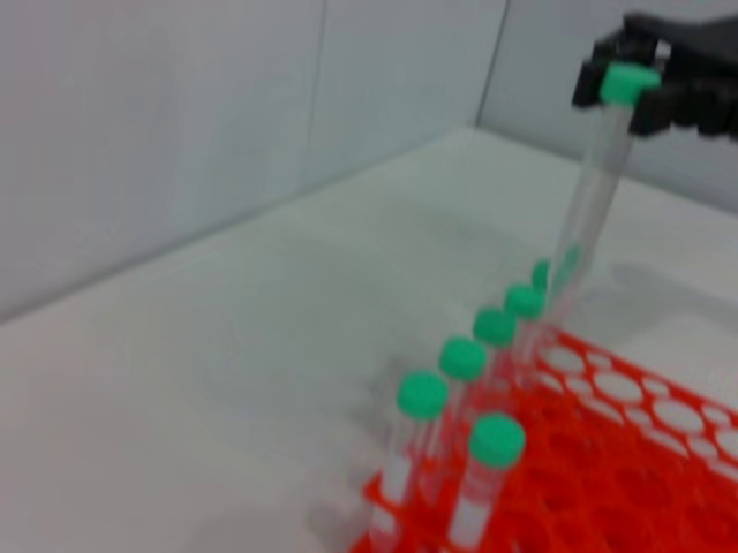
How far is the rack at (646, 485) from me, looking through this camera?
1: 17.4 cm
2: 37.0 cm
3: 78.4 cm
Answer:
2: 37.0 cm
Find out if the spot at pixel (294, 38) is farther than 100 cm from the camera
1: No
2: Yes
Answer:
1: No
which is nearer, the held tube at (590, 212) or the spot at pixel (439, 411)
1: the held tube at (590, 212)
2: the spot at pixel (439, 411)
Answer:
2: the spot at pixel (439, 411)
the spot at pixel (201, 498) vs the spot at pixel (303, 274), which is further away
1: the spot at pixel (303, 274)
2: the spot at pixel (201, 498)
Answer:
1: the spot at pixel (303, 274)
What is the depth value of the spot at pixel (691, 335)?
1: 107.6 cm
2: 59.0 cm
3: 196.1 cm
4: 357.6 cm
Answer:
2: 59.0 cm
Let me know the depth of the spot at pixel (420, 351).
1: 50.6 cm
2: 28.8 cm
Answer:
1: 50.6 cm
